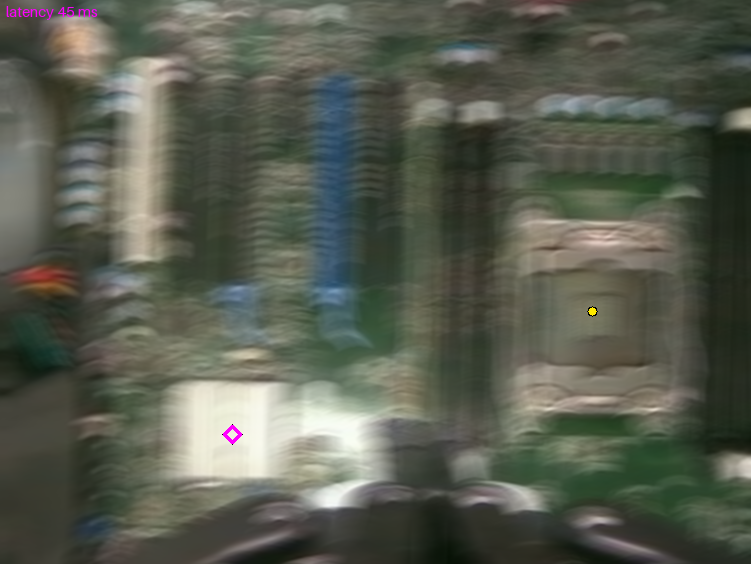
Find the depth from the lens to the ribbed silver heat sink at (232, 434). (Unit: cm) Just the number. 28.4
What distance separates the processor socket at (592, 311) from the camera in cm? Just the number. 29.6
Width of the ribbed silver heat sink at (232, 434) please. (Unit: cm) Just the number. 4.5
